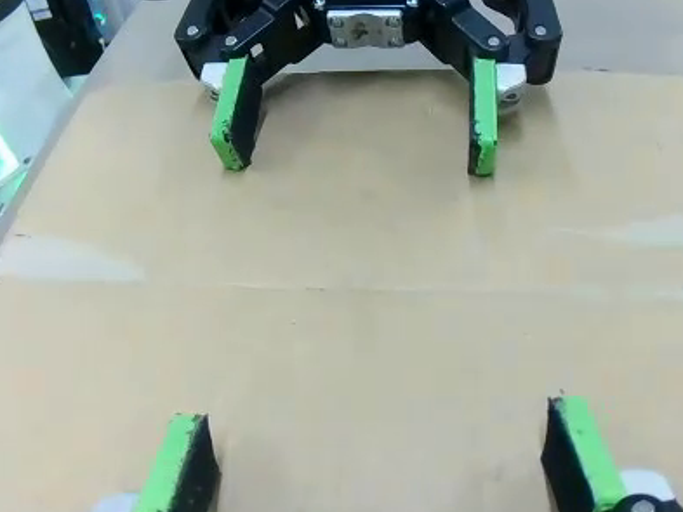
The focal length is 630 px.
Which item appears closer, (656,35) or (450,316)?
(450,316)

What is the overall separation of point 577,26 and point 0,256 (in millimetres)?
468

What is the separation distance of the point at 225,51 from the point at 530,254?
0.138m

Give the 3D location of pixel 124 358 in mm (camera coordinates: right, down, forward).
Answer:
(-61, 29, 168)

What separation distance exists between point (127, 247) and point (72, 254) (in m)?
0.021

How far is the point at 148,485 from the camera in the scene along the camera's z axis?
0.112 metres

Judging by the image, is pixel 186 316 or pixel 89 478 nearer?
pixel 89 478

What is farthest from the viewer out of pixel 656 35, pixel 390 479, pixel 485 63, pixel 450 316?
pixel 656 35

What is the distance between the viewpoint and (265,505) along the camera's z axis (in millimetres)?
138

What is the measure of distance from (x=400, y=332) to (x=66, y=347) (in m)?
0.097

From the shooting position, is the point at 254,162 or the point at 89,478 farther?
the point at 254,162

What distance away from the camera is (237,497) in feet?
0.457

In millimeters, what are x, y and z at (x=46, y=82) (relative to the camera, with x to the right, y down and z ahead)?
(-322, -187, 613)

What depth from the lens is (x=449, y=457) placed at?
0.141 m

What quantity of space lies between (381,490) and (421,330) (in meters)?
0.045

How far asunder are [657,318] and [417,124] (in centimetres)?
12.3

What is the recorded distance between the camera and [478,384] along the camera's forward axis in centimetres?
15.3

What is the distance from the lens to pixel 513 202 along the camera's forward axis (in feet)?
0.686

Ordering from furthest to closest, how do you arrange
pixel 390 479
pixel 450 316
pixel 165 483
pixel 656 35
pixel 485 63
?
pixel 656 35 → pixel 485 63 → pixel 450 316 → pixel 390 479 → pixel 165 483

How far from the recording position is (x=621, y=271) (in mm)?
170

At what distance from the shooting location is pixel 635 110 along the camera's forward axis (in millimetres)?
219

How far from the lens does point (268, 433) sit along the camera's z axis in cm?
15.0

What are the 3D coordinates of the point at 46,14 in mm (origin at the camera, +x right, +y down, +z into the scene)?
(-902, -729, 1666)
